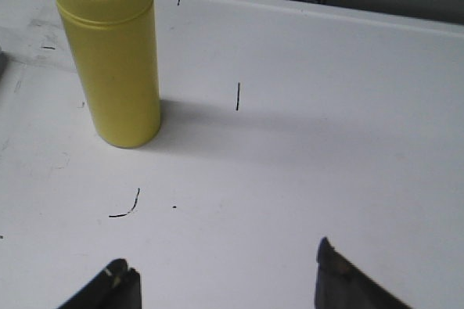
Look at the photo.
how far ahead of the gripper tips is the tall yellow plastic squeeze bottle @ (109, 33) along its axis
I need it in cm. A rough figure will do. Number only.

17

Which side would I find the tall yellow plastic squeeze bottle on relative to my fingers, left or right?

left

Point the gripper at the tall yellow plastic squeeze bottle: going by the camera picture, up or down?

up

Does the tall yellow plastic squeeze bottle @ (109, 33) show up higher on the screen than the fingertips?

yes

